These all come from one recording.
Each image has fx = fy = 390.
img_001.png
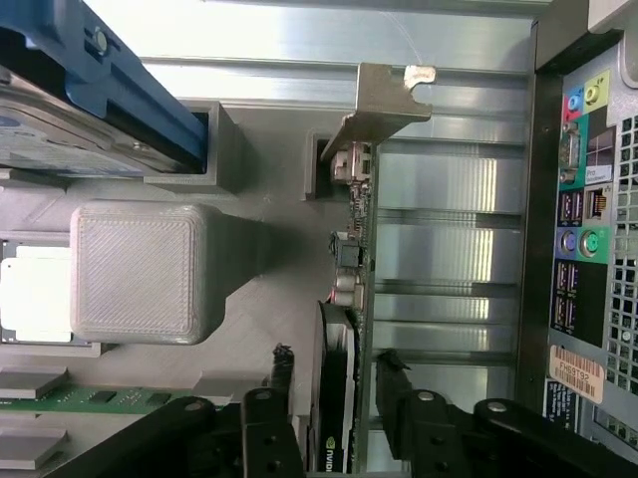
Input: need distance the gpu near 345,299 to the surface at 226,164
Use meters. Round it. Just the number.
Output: 0.09
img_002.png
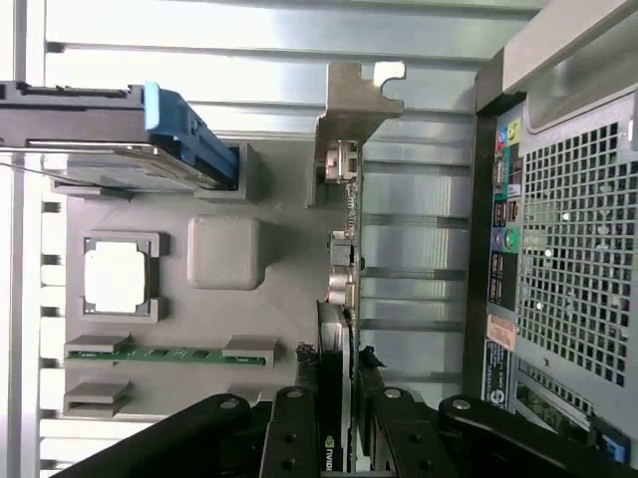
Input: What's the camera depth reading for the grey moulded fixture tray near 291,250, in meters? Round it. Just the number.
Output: 0.29
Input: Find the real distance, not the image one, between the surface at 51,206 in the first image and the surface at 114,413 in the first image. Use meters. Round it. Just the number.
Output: 0.12
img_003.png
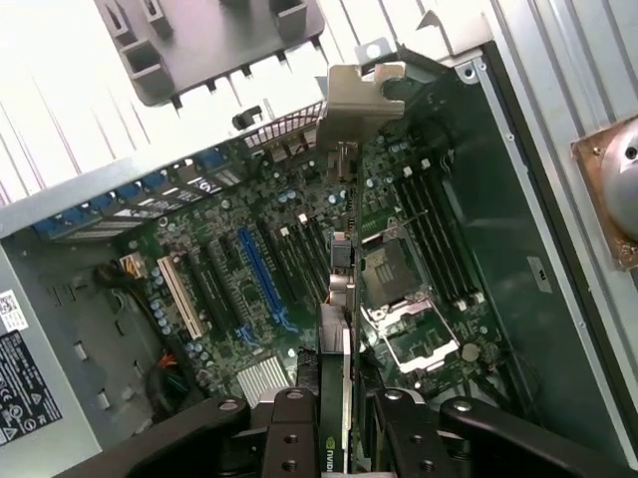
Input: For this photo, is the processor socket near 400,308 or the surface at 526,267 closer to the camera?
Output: surface at 526,267
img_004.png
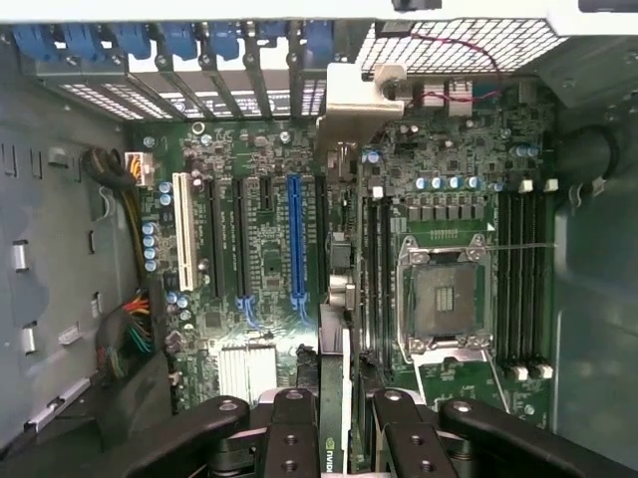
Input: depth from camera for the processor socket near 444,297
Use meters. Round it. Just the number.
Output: 0.31
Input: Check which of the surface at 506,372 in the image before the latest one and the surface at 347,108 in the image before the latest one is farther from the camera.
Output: surface at 506,372 in the image before the latest one
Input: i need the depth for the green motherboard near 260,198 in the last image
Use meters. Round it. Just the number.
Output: 0.30
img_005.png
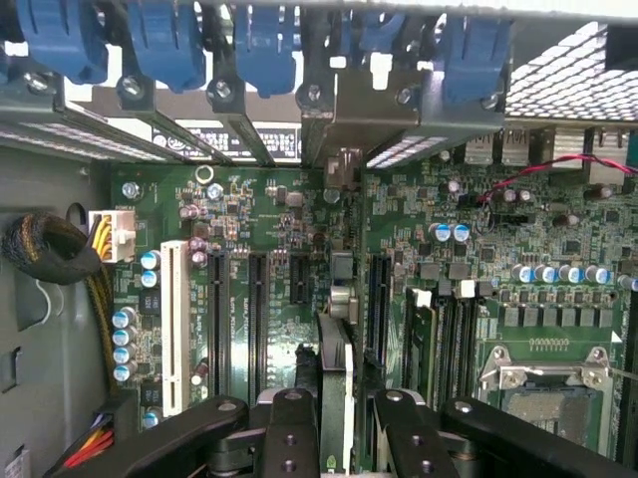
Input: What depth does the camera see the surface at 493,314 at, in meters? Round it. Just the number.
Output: 0.21
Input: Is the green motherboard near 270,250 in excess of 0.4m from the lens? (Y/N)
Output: N
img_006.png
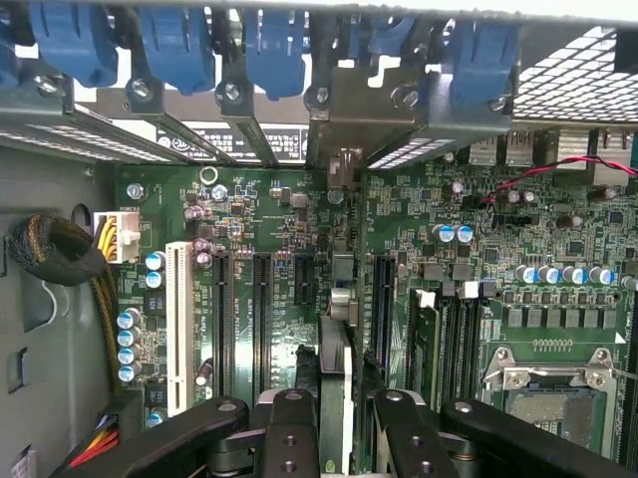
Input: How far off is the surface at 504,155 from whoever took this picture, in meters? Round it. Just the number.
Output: 0.19
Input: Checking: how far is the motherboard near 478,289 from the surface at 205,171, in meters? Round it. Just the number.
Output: 0.15
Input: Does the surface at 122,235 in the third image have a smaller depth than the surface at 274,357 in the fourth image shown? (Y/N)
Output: N
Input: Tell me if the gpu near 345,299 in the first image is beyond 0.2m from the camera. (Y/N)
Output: N
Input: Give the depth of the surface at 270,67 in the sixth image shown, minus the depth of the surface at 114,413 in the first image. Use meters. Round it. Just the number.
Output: -0.11
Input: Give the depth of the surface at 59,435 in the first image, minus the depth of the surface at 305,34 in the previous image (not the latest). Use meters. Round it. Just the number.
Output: 0.13
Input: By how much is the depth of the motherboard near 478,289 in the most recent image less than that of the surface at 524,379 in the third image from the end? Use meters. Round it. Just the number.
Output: 0.13
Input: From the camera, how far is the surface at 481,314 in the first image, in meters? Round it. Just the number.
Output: 0.22
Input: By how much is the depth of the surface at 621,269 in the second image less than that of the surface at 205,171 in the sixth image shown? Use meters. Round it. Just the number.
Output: 0.04
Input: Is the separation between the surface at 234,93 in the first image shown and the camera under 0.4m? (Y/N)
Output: Y
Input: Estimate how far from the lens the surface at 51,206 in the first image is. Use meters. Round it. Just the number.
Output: 0.21
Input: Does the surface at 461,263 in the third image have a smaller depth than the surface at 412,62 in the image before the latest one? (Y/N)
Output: N
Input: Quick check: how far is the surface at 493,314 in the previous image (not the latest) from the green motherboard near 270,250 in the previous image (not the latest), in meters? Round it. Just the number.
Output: 0.12
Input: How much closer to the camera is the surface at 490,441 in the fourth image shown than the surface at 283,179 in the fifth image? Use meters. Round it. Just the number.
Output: 0.11
